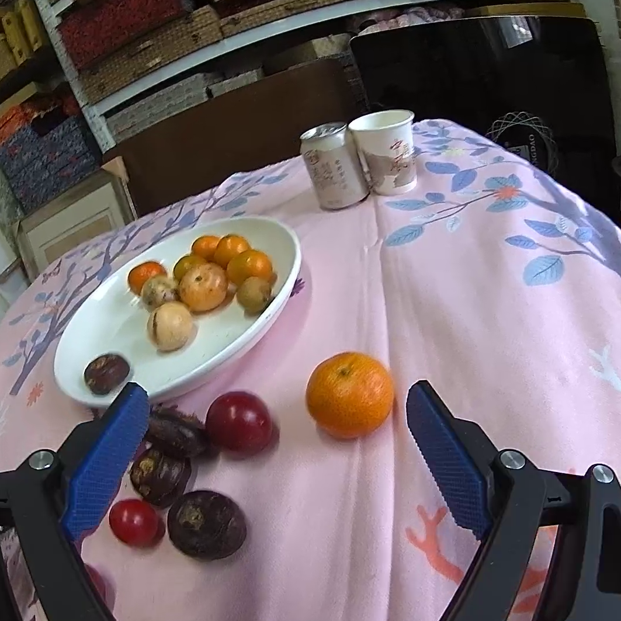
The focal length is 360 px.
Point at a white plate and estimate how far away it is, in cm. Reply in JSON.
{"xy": [109, 321], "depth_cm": 36.6}
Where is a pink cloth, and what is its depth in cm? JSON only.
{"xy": [486, 284], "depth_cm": 21.7}
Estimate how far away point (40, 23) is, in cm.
88.8
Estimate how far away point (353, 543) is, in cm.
13.3
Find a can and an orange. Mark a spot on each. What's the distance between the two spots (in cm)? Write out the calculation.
Can: at (327, 147), depth ≈ 36.5 cm
Orange: at (350, 389), depth ≈ 16.8 cm
Offset in the image plane ≈ 20.2 cm
Depth offset = 36.5 − 16.8 = 19.7 cm
Total distance = √(offset in the image plane² + depth offset²) = √(20.2² + 19.7²) = 28.2 cm
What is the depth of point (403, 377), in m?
0.198
